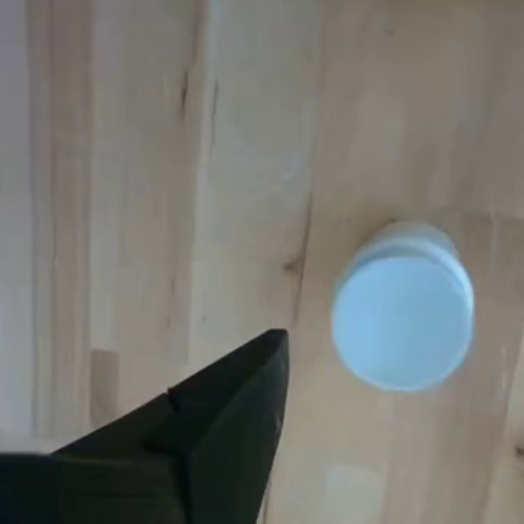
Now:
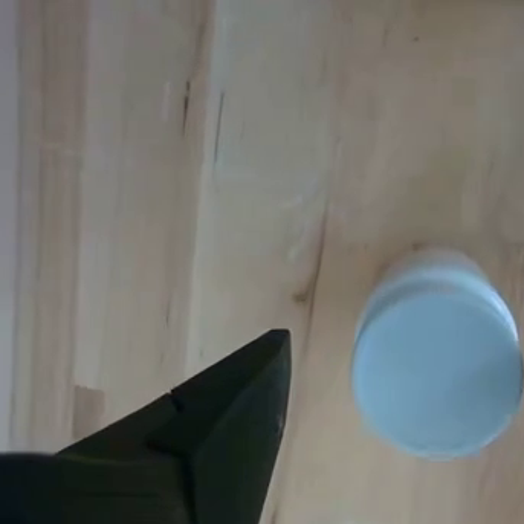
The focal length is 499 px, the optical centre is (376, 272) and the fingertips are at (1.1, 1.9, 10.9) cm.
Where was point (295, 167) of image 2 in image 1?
[283, 150]
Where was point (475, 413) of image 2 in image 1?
[433, 353]
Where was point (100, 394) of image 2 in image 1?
[114, 355]
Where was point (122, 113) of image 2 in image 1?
[126, 103]
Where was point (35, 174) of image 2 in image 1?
[47, 160]
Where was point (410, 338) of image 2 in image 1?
[381, 294]
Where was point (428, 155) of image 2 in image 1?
[401, 138]
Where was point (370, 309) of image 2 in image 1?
[350, 274]
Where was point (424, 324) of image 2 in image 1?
[392, 283]
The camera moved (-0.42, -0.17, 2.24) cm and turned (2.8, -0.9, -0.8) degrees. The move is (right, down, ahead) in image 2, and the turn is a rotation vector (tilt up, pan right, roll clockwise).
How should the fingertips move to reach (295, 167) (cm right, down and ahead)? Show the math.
Same point in image 1: (283, 150)
Lens distortion: small
Without the rotation = (283, 150) rotated by (-2.8, 0.9, 0.8) degrees = (294, 175)
Disparity in y = 175 - 167 = 8 px, too small to triangulate
Estimated depth ≈ 16.7 cm
Right of the camera = (x - centre x) × depth / focal length = (295 - 376) × 16.7 / 499 = -2.7 cm
Down from the camera = (y - centre y) × depth / focal length = (167 - 272) × 16.7 / 499 = -3.5 cm
From the fingertips = (right, down, depth) - fingertips = (-2.7, -3.5, 16.7) - (1.1, 1.9, 10.9) = (-3.8, -5.4, 5.8) cm
Between the fingers? no
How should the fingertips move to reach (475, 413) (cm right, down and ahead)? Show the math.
Same point in image 1: (433, 353)
Lens distortion: small
Without the rotation = (433, 353) rotated by (-2.8, 0.9, 0.8) degrees = (440, 379)
Disparity in x = 440 - 475 = -35 px
Pixels from centre = 440 - 376 = 64 px
Depth = (focal length × move right - pixels from centre × move ahead) / disparity = (499 × (-0.42) - 64 × 2.24) / (-35) = (-209.58 - 143.36) / (-35) = -352.94 / (-35) = 10.1 cm
Right of the camera = (x - centre x) × depth / focal length = (475 - 376) × 10.1 / 499 = 2.0 cm
Down from the camera = (y - centre y) × depth / focal length = (413 - 272) × 10.1 / 499 = 2.9 cm
From the fingertips = (right, down, depth) - fingertips = (2.0, 2.9, 10.1) - (1.1, 1.9, 10.9) = (0.9, 1.0, -0.8) cm
Between the fingers? yes
